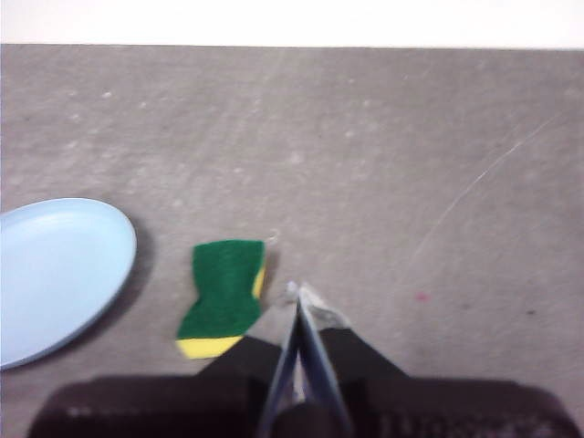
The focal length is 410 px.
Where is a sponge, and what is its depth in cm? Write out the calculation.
Position in the image: (223, 291)
Edge pixels: (197, 294), (261, 306)
Span in the image = sqrt((261 - 197)^2 + (306 - 294)^2) = 65 px
True span: about 5.8 cm
Depth = focal length * true span / span in the image = 410 * 5.8 / 65 = 36.6 cm
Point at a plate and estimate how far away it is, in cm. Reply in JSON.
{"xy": [54, 268], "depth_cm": 41.5}
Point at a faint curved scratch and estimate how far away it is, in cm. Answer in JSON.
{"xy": [520, 142], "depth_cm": 52.4}
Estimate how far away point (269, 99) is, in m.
0.64
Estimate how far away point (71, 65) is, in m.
0.77
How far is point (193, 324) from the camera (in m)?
0.33
